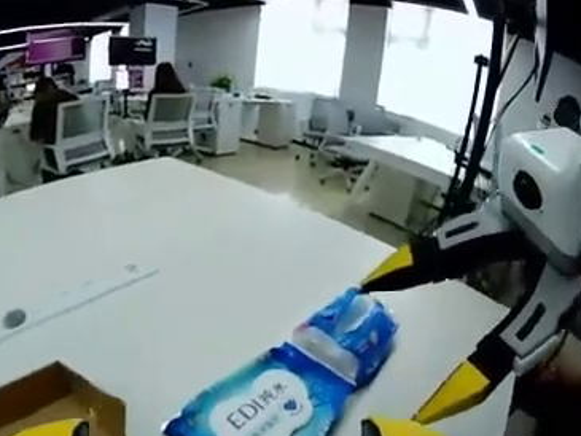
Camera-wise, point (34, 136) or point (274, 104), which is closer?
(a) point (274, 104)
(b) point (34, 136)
b

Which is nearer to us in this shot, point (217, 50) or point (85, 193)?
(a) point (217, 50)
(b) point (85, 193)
b

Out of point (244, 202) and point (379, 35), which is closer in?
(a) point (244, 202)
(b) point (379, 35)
a

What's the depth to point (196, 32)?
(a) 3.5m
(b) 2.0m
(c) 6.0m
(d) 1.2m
c

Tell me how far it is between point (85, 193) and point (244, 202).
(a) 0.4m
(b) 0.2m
a

